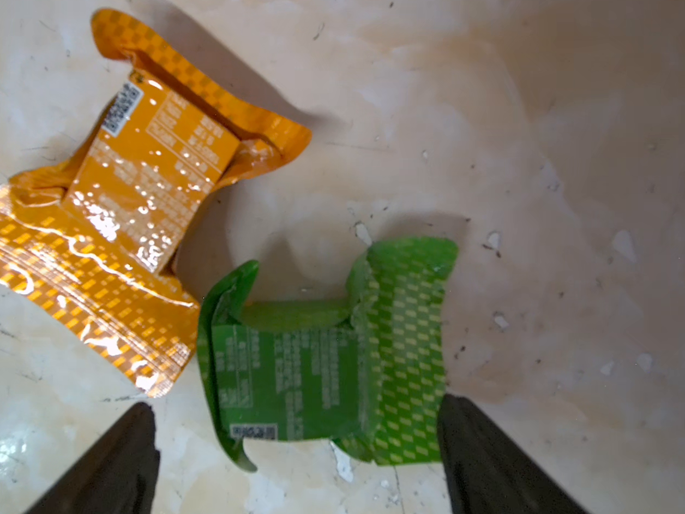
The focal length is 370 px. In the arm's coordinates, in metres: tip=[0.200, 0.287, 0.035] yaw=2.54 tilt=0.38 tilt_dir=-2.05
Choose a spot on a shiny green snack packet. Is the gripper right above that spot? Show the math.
Shiny green snack packet: pixel (325, 360)
Spot straight below the gripper: (302, 409)
Error right in the picture ≈ 0.006 m
Error up in the picture ≈ 0.014 m
Picture right, in the arm's axes = (cos(yaw), sin(yaw)) = (cos(2.54), sin(2.54)) = (-0.824, 0.566)
Picture up, in the arm's axes = (-sin(yaw), cos(yaw)) = (-0.566, -0.824)
Move = error right × picture right + error up × picture up = 0.006 × (-0.824, 0.566) + 0.014 × (-0.566, -0.824) = (-0.013, -0.008) m
Goal = tip + move = (0.200, 0.287) + (-0.013, -0.008) = (0.187, 0.279) m
Distance to move = √((-0.013)² + (-0.008)²) = 0.015 m
Lined up (within 0.02 m)? 0.015 < 0.02, so yes
